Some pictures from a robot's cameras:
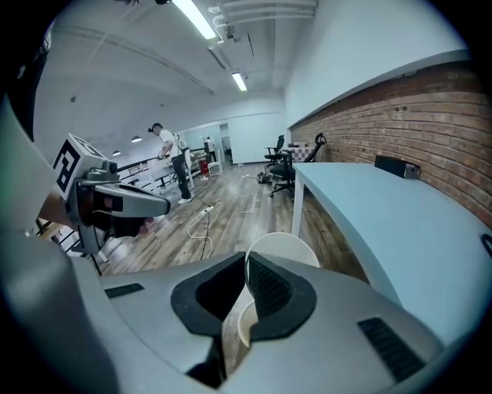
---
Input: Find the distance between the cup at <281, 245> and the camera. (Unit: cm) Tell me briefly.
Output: It's roughly 12 cm from the lens.
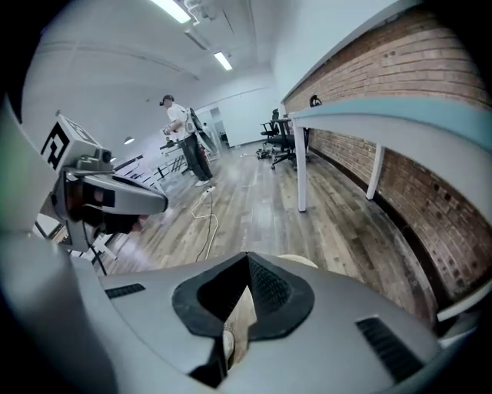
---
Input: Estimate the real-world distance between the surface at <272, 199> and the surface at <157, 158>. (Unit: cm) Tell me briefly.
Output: Looks like 218 cm.
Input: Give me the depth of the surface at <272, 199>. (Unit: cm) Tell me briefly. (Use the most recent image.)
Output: Its depth is about 124 cm.
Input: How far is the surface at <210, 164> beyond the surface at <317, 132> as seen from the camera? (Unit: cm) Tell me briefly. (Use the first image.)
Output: Close to 216 cm.
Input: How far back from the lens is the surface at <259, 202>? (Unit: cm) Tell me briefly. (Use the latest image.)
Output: Close to 124 cm.
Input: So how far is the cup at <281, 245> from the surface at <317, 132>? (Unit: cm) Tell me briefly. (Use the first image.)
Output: Around 250 cm.
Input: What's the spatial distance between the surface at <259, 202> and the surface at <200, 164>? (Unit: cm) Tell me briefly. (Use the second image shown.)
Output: Close to 146 cm.
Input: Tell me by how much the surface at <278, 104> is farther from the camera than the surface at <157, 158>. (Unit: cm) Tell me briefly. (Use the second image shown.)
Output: The surface at <278, 104> sits 211 cm further back.
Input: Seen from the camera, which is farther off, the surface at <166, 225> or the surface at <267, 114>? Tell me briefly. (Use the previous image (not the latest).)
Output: It would be the surface at <267, 114>.
